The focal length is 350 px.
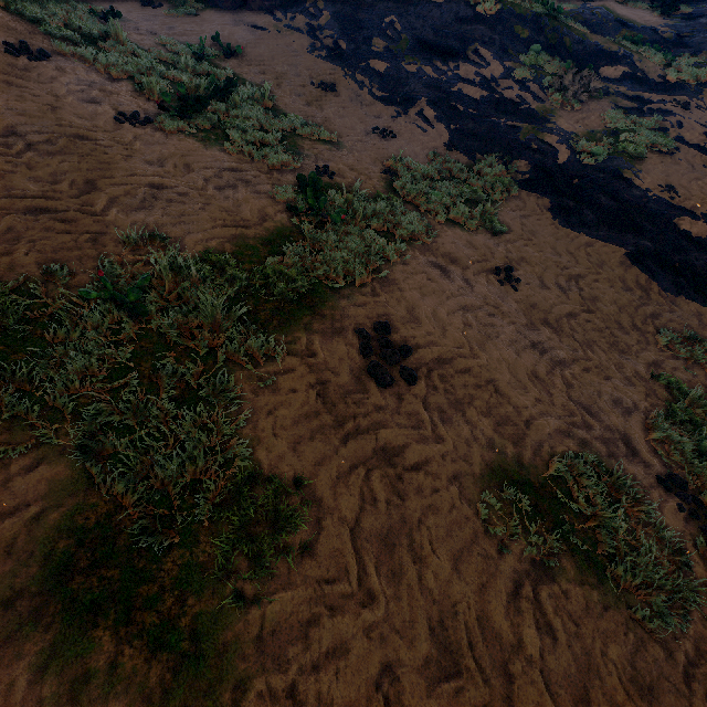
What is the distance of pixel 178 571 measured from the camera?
1.94 meters

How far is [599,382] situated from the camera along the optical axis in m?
4.54

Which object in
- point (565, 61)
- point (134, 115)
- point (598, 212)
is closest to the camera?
point (134, 115)

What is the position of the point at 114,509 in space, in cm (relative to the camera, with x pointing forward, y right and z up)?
(206, -140, -91)

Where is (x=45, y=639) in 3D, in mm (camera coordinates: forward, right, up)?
(1649, -1436, -1332)

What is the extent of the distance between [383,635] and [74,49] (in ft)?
32.4

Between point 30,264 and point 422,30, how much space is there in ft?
44.5

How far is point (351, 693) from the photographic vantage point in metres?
1.83

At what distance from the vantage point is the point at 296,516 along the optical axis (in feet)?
7.50

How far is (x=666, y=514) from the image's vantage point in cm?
333

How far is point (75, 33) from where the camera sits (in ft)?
22.9

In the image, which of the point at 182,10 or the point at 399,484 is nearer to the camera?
the point at 399,484

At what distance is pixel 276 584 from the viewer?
2.06 m

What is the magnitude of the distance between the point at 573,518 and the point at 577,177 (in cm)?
810

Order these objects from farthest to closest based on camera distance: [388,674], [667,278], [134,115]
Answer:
[667,278] → [134,115] → [388,674]

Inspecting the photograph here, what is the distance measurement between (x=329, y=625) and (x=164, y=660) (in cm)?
83

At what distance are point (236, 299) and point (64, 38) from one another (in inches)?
308

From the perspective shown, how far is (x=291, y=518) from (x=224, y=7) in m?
16.8

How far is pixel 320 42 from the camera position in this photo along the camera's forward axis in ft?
37.3

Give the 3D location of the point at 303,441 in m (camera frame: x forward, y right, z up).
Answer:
(2.74, -0.39, -0.68)

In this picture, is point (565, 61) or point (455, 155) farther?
point (565, 61)

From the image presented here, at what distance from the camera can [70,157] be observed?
4.42 metres

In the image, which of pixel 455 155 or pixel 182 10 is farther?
pixel 182 10
